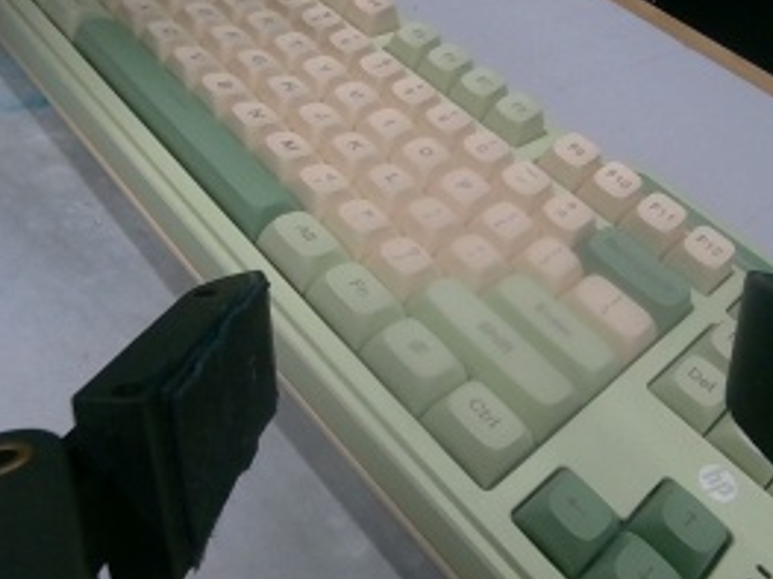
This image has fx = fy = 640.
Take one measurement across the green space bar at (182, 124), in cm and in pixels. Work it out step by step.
Actual span: about 1.7 cm
Edges: (163, 143), (201, 106)
Apparent span = sqrt((201 - 163)^2 + (143 - 106)^2) = 53 px
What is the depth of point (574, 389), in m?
0.16
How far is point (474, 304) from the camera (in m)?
0.17
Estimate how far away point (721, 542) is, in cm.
14.4
